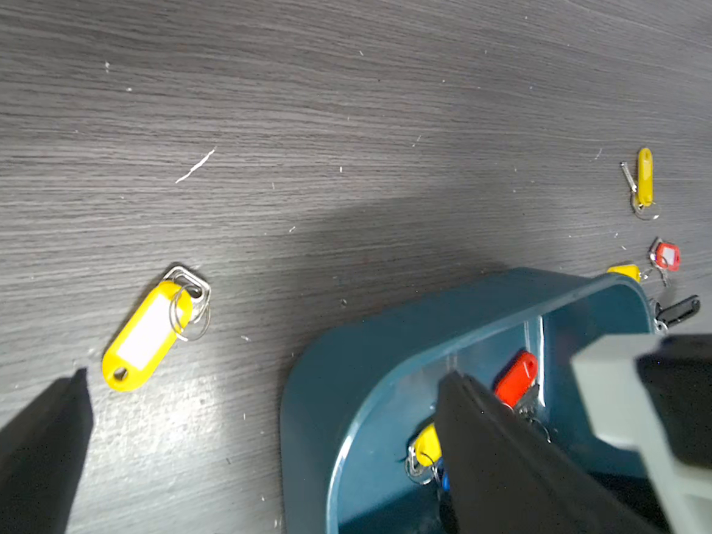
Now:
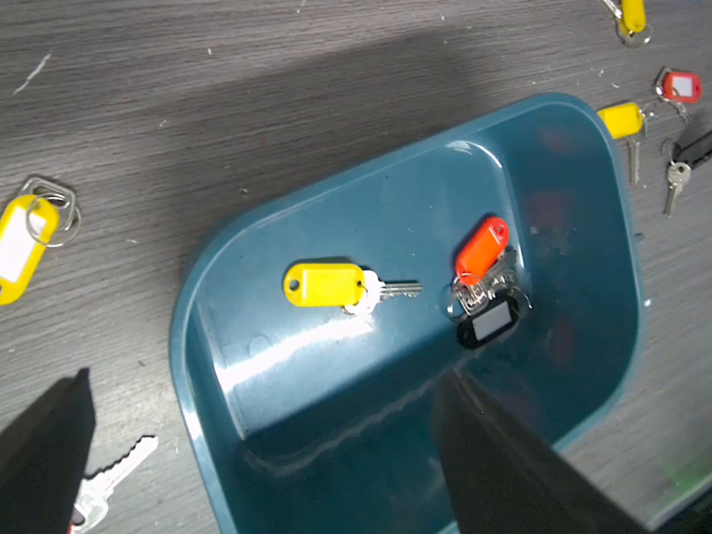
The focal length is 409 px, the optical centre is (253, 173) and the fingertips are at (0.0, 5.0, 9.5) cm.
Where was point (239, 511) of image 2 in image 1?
out of view
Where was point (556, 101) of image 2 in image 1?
[623, 282]
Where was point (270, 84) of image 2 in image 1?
[381, 206]
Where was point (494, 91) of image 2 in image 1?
[542, 238]
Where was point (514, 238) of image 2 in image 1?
[540, 374]
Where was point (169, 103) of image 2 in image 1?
[300, 211]
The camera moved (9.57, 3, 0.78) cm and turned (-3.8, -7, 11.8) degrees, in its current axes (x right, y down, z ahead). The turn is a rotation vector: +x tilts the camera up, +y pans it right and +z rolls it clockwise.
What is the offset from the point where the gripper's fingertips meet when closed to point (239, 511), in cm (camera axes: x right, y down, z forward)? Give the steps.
Same point in image 1: out of view, so can't triangulate
Depth ~ 16.5 cm
Right of the camera ~ -0.6 cm
Down from the camera ~ 12.8 cm
From the fingertips = (right, down, depth) - fingertips = (-0.6, 12.8, 16.5) - (0.0, 5.0, 9.5) = (-0.6, 7.8, 7.0) cm
Between the fingers? no
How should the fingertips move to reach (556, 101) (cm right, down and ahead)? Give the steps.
Same point in image 1: (623, 282)
Lens distortion: small
Without the rotation = (623, 282) rotated by (3.8, 7, -11.8) degrees = (735, 174)
Shift in x = 735 - 556 = 179 px
Pixels from centre = 735 - 253 = 482 px
Depth = (focal length * move right - pixels from centre * move ahead) / shift = (409 * 9.57 - 482 * 0.78) / 179 = (3914.13 - 375.96) / 179 = 3538.17 / 179 = 19.8 cm
Right of the camera ~ 14.7 cm
Down from the camera ~ -3.2 cm
From the fingertips = (right, down, depth) - fingertips = (14.7, -3.2, 19.8) - (0.0, 5.0, 9.5) = (14.7, -8.2, 10.3) cm
Between the fingers? no
